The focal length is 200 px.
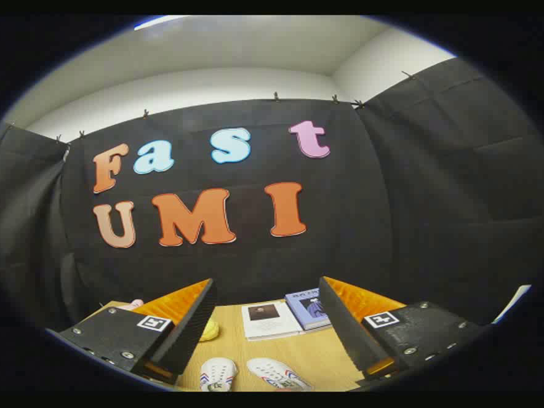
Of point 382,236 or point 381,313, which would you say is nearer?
point 381,313

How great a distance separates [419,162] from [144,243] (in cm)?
142.5

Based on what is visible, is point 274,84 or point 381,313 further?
point 274,84

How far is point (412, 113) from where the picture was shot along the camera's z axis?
781 millimetres

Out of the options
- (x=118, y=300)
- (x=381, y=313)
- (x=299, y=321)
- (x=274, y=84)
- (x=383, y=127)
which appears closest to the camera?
(x=381, y=313)

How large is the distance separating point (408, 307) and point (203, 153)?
952 millimetres

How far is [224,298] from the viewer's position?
32.33 inches

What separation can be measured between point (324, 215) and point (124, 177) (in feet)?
3.335

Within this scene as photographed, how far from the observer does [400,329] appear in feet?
0.189

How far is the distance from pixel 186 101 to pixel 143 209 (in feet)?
3.023

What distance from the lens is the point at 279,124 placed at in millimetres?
954

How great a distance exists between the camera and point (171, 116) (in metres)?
0.869

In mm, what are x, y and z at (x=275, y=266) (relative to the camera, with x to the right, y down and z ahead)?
(16, 322, 873)

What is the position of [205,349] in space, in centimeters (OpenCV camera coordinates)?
(-20.9, 52.4, 44.9)

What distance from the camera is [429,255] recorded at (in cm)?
75.4

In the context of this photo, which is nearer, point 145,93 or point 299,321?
point 299,321

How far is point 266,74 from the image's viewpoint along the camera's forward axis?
4.278 ft

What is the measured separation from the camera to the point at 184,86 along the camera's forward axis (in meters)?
1.169

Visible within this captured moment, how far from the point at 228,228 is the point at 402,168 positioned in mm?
947

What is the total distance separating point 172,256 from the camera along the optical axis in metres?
0.807

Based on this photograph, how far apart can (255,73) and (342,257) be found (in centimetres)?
161.8

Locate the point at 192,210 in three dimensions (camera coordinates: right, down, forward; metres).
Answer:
(-0.349, 0.029, 0.844)

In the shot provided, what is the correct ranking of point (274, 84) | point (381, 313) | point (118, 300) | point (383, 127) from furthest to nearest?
point (274, 84) → point (383, 127) → point (118, 300) → point (381, 313)
